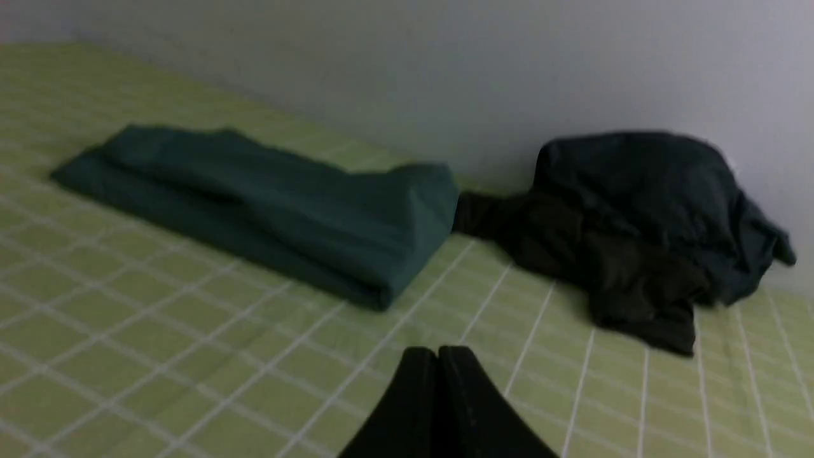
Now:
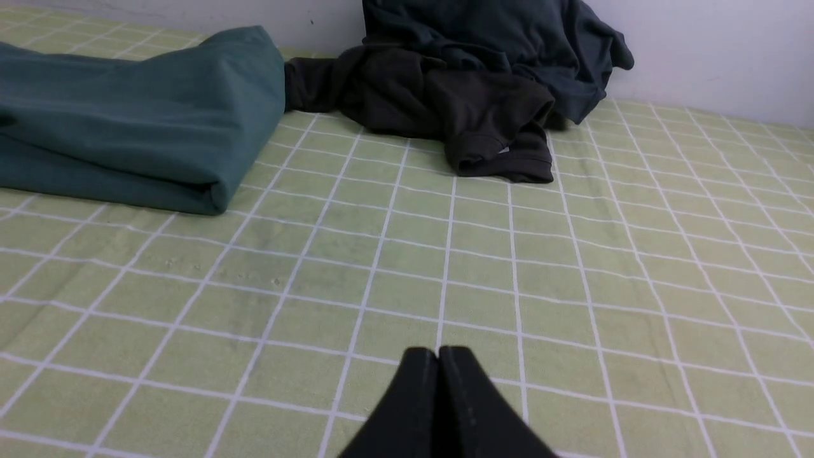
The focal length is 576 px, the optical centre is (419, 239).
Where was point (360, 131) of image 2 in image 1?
[510, 263]
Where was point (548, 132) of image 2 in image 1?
[696, 306]
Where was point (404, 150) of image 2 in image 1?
[549, 290]
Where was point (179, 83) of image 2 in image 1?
[372, 194]
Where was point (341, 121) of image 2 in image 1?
[494, 250]
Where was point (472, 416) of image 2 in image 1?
on the gripper
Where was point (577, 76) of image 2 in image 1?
[735, 266]
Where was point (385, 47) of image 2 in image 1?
[550, 201]
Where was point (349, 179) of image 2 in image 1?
[494, 306]
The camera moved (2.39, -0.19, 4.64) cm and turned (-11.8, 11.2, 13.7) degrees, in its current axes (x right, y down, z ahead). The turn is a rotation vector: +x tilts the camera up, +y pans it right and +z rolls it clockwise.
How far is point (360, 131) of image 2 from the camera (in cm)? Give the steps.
Match in image 1: (510, 263)
Lens distortion: small
Corrected for the turn = (510, 263) rotated by (11.8, -11.2, -13.7) degrees = (387, 136)
Disparity in x = 387 - 360 = 27 px
Pixels from centre = 387 - 419 = -32 px
Depth = (focal length × move right - pixels from centre × move ahead) / disparity = (576 × 2.39 - (-32) × 4.64) / 27 = (1376.64 - (-148.48)) / 27 = 1525.12 / 27 = 56.5 cm
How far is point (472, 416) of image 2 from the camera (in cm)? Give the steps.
Match in image 1: it moves with the camera, so can't triangulate
Depth by eye ≈ 8.6 cm
